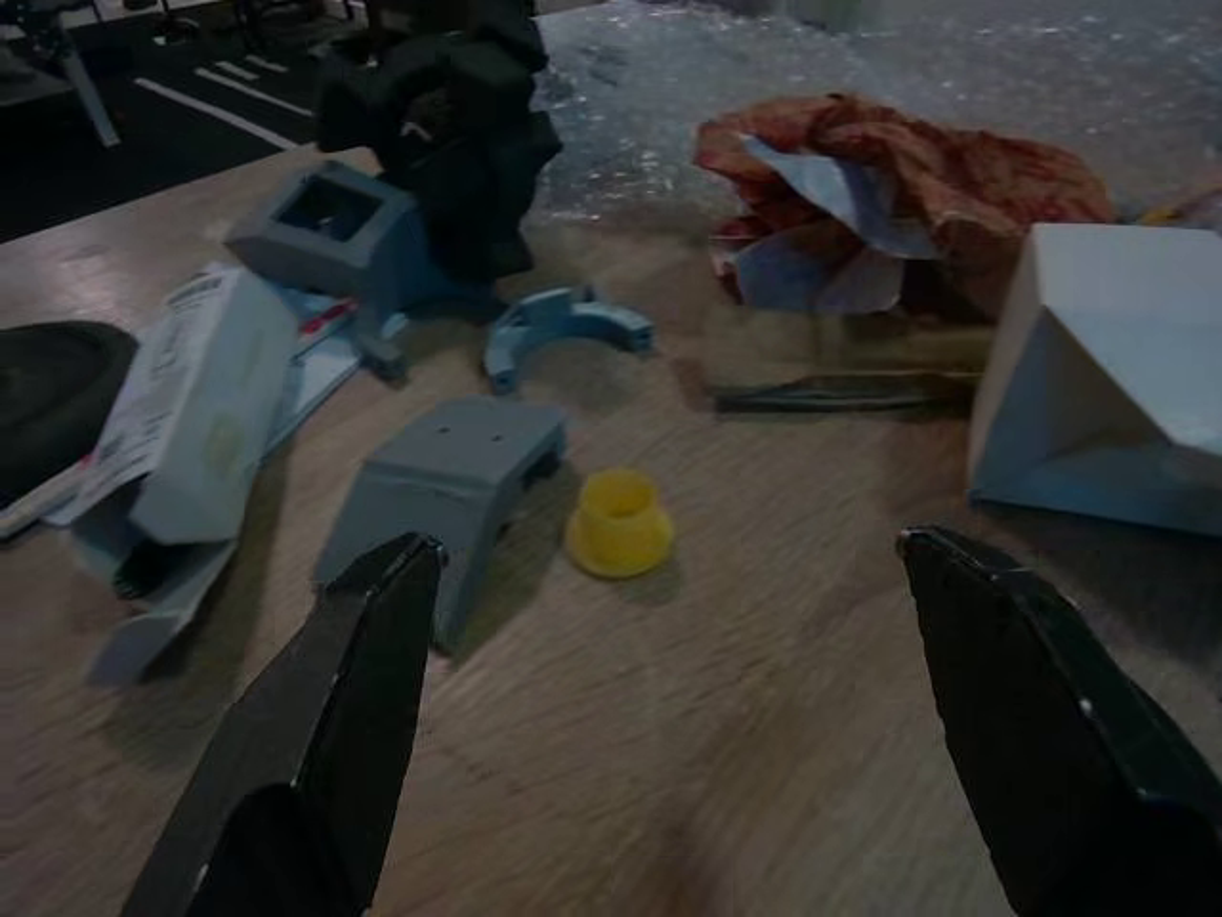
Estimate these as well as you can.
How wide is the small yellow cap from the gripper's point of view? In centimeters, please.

2.9 cm

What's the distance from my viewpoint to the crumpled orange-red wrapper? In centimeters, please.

25.8 cm

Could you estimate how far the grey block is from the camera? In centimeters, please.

21.4 cm

